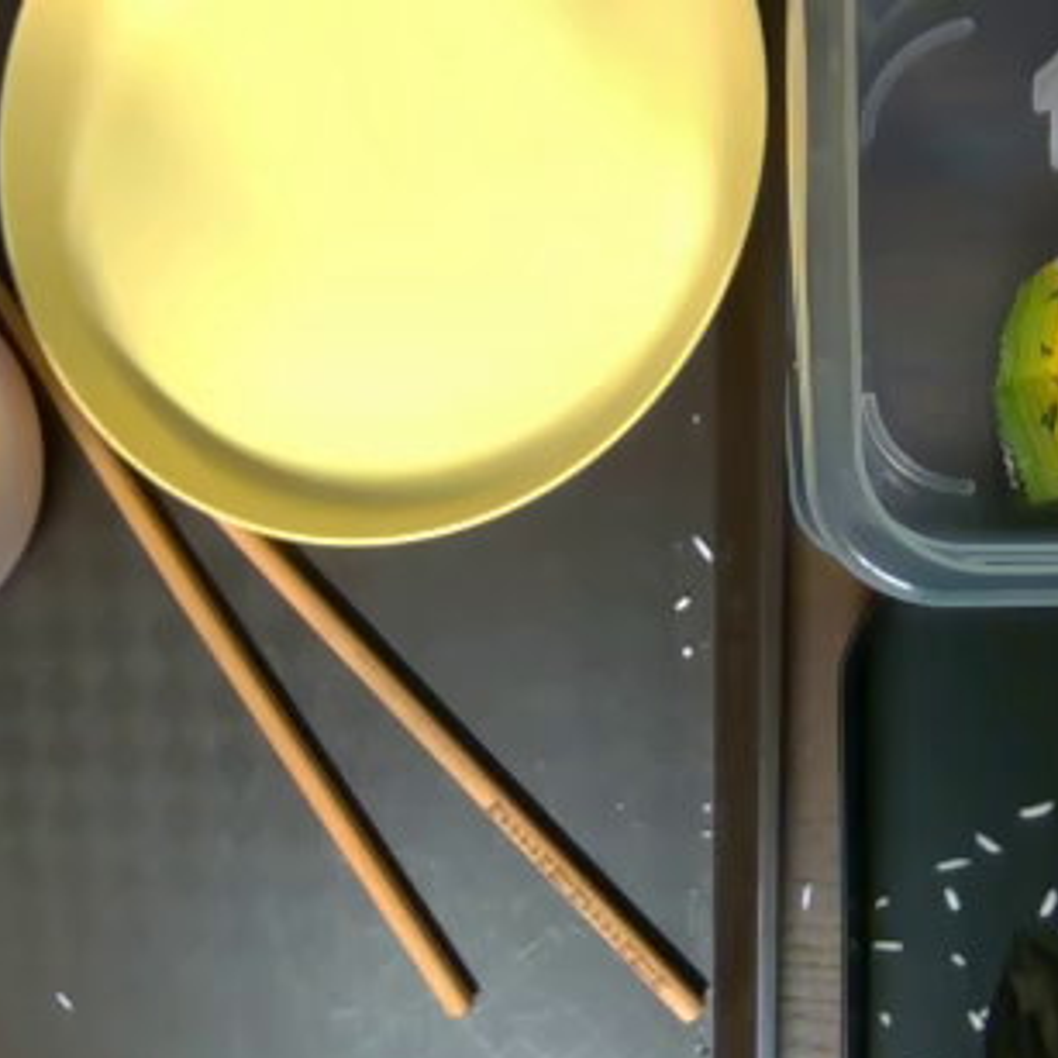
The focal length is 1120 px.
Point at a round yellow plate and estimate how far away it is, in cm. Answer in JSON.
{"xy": [377, 208], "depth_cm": 27.4}
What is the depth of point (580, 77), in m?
0.255
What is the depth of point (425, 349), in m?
0.275
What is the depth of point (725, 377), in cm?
25.9
